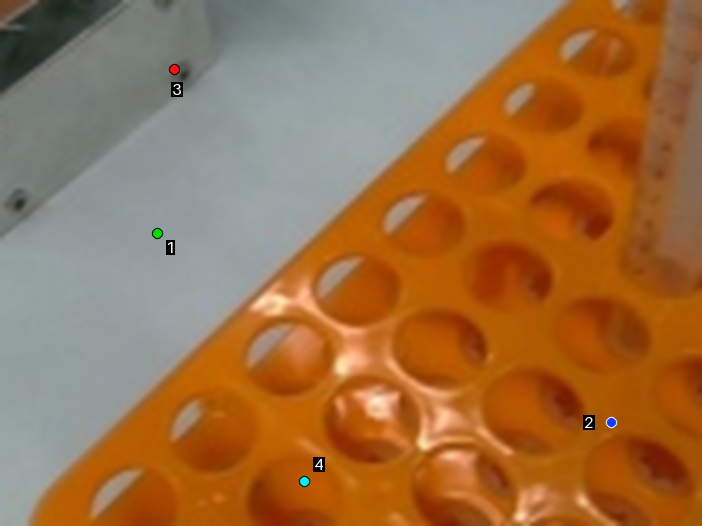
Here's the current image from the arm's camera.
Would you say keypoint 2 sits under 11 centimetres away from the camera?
No.
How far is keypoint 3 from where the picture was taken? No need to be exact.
Roughly 30 centimetres.
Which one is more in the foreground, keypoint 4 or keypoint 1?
Keypoint 4.
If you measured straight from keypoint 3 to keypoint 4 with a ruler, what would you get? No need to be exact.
Roughly 17 centimetres.
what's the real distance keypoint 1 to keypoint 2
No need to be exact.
Roughly 15 centimetres.
